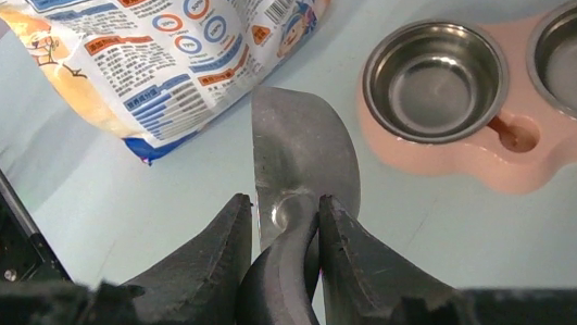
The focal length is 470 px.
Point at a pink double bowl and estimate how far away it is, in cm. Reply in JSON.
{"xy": [498, 102], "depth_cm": 42.2}
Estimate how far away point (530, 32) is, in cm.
44.0
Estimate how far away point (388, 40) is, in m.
0.477
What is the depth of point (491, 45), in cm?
44.1
